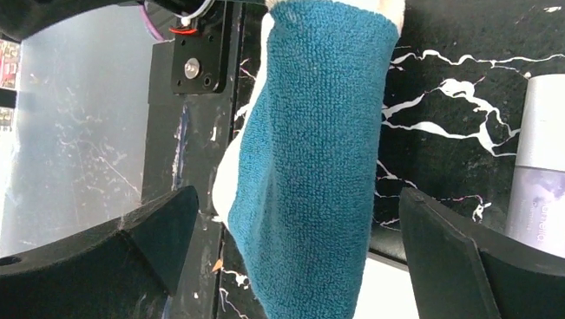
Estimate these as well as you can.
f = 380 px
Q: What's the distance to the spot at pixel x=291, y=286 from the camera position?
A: 13.6 centimeters
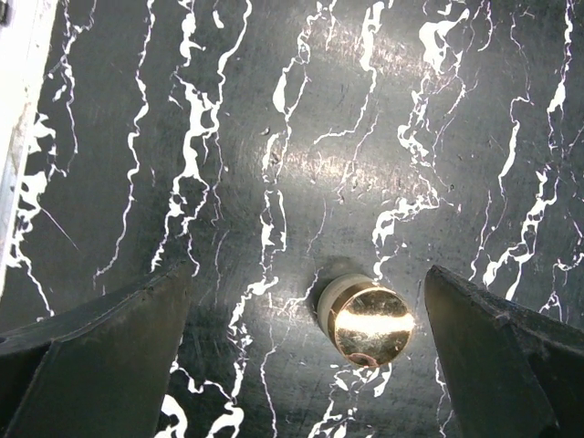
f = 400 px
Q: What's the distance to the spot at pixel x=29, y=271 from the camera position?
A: 26.0 centimeters
